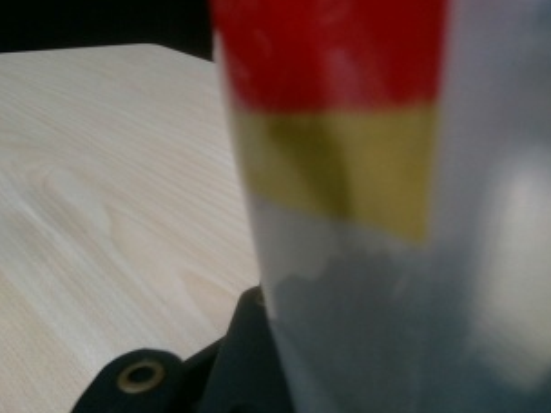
Next: the surface at <135, 221> or the surface at <20, 406>, which is closer to the camera? Answer in a sentence. Answer: Comparing the surface at <135, 221> with the surface at <20, 406>, the nearer to the camera is the surface at <20, 406>.
How far is the surface at <89, 370> from me, looking through this camera? Measure in centimeters. Answer in a sentence. Answer: The depth of the surface at <89, 370> is 16.2cm.
From this vantage point, how far off is the surface at <198, 234>? Measure in centimeters. Answer in a sentence. Answer: From the viewpoint of this photo, the surface at <198, 234> is 24.2cm away.
What depth would a depth sensor at the camera report for the surface at <127, 288>? Measure in centimeters. Answer in a sentence. Answer: As far as I can tell, the surface at <127, 288> is 20.1cm from the camera.
Could you estimate how far the surface at <147, 165> is from the camera? Measure in centimeters. Answer in a sentence. Answer: From the lens, the surface at <147, 165> is about 31.3cm away.
How far off is the surface at <113, 185> from whoever took this picture? Measure in centimeters. Answer in a sentence. Answer: Along the camera's viewing axis, the surface at <113, 185> is 28.4cm out.
